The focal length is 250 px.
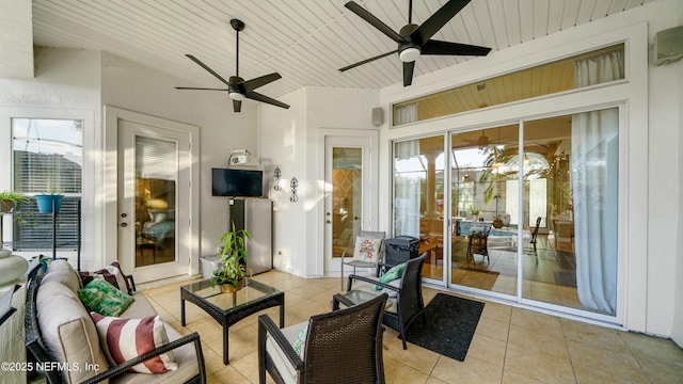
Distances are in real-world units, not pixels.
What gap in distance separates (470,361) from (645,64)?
10.7 ft

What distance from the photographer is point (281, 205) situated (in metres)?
4.62

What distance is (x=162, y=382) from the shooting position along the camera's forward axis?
1.33 metres

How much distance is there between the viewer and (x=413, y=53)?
2012 millimetres

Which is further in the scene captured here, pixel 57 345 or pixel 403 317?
pixel 403 317

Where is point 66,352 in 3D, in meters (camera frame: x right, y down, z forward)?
(-1.26, 0.74, 1.16)

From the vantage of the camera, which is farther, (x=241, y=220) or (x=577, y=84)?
(x=241, y=220)

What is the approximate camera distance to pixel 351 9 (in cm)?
176

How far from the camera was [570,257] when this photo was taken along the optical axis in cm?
295

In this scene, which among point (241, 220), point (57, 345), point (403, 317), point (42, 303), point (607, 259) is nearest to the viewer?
point (57, 345)

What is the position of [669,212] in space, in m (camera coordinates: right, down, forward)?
(3.10, 0.20, 2.40)

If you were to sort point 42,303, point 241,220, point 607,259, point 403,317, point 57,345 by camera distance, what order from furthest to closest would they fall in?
point 241,220 → point 607,259 → point 403,317 → point 42,303 → point 57,345

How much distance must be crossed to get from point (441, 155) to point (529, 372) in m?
2.71

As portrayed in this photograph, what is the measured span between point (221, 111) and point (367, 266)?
364 centimetres

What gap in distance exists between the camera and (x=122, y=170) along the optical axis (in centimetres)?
345

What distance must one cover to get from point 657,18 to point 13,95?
6969 mm

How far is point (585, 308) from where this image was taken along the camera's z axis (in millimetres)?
2828

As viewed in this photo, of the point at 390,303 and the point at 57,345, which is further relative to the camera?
the point at 390,303

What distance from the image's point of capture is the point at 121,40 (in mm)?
3033

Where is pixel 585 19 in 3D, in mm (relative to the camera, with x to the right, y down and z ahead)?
(2564, -1812, 2670)

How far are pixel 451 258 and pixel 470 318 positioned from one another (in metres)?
1.01

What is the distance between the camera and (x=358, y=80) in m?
4.05

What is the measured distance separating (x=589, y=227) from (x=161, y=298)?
5.25 metres
